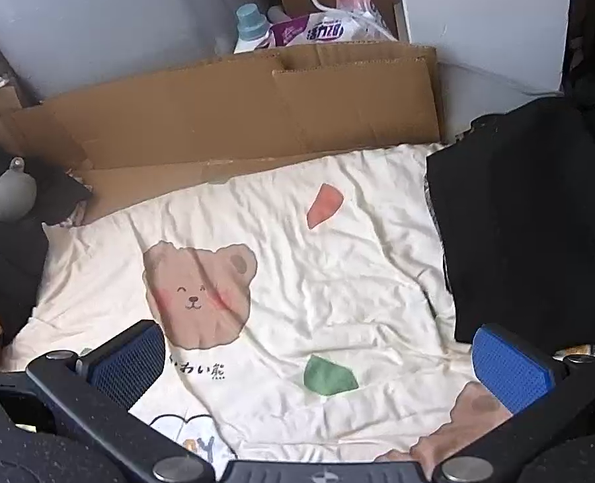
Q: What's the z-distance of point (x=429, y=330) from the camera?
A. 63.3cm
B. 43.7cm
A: A. 63.3cm
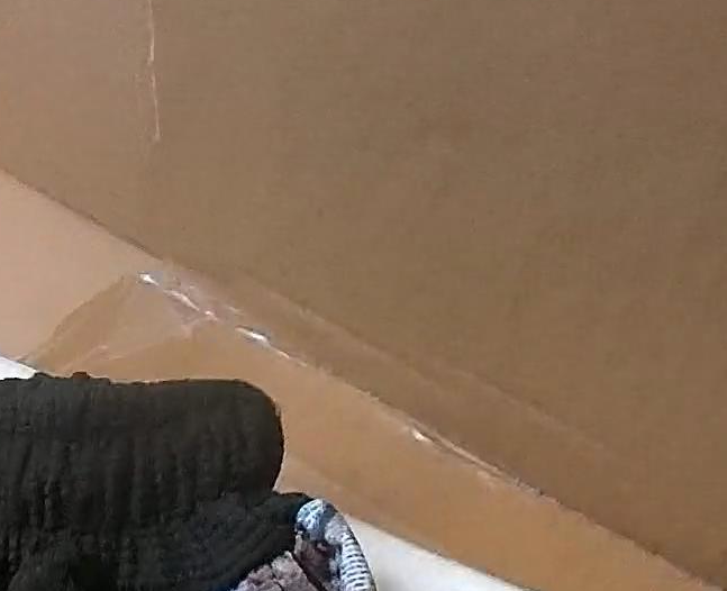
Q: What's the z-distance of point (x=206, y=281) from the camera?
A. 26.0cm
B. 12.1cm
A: A. 26.0cm
